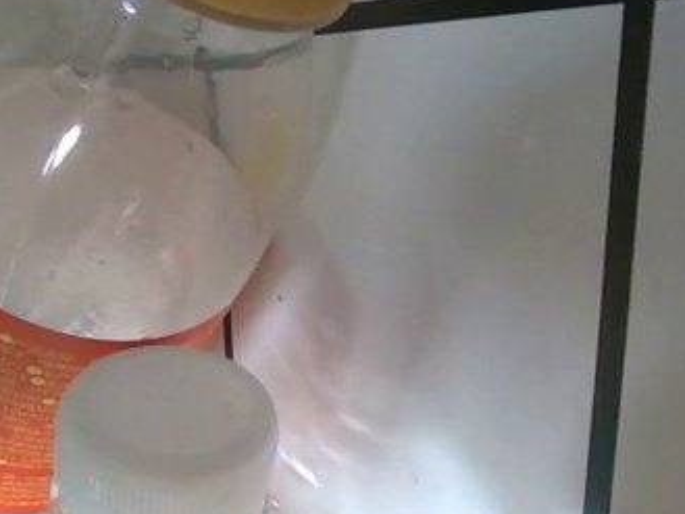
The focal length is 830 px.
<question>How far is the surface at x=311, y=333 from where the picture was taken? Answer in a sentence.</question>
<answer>Its depth is about 14.6 cm.</answer>
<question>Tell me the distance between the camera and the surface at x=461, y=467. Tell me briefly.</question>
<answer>Looks like 11.5 cm.</answer>
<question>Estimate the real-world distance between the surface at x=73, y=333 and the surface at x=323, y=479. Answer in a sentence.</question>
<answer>They're about 5.3 cm apart.</answer>
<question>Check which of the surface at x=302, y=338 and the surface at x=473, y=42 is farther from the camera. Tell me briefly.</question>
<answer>Farther: the surface at x=302, y=338</answer>
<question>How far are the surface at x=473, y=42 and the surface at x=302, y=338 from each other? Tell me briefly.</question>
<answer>approx 6.5 cm</answer>
